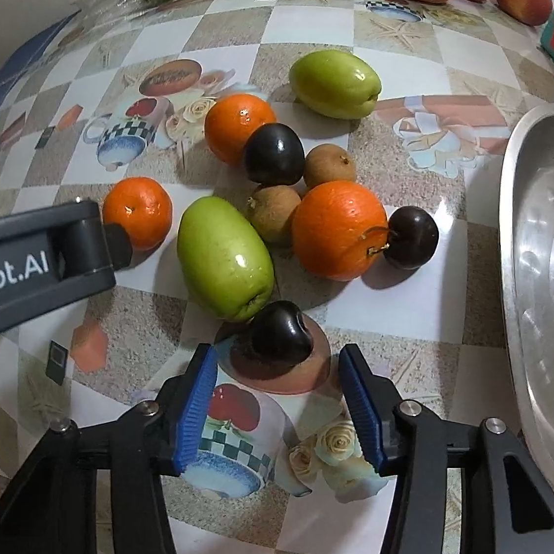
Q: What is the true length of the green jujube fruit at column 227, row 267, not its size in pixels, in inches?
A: Approx. 2.2 inches
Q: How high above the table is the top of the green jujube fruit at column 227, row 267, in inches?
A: Approx. 1.3 inches
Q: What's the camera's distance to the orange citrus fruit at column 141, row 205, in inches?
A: Approx. 5.1 inches
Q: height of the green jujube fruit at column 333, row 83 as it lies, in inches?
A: Approx. 1.4 inches
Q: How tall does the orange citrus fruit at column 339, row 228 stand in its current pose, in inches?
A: Approx. 1.4 inches
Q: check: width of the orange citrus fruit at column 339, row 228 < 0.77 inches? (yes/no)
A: No
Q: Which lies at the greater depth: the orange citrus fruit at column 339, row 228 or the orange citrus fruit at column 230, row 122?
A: The orange citrus fruit at column 230, row 122
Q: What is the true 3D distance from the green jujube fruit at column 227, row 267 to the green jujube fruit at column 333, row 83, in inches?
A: Approx. 4.1 inches
